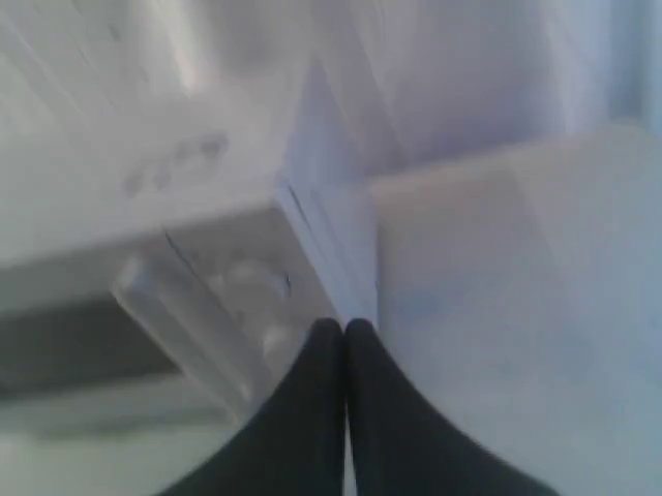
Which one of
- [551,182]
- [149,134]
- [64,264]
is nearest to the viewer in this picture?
[64,264]

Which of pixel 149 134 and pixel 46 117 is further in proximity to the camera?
pixel 46 117

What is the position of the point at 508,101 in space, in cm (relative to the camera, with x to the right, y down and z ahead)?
(25.3, -17.8, 72.8)

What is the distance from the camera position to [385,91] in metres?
0.72

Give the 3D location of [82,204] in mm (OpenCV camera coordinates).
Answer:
(-190, -18, 395)

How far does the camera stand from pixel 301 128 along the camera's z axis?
0.41m

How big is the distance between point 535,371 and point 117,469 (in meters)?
0.39

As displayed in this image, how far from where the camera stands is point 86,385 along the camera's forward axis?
482 mm

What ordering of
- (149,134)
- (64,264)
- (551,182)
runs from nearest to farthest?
(64,264) < (149,134) < (551,182)

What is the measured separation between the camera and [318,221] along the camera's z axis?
386 millimetres

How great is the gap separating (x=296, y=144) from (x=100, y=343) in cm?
23.2

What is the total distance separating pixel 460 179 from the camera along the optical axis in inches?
27.50

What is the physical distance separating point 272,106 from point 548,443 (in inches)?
13.76

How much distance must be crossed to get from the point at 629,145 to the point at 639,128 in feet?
0.15

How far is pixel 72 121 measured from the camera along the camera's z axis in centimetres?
76.9

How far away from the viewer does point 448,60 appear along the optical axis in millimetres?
694

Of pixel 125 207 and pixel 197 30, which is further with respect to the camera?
pixel 197 30

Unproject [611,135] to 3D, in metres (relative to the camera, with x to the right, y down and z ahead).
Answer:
(0.369, -0.120, 0.673)

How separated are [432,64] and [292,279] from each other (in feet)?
1.53

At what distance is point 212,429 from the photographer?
0.49 meters

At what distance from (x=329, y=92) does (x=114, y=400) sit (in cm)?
37.8

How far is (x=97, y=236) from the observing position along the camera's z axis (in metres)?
0.34
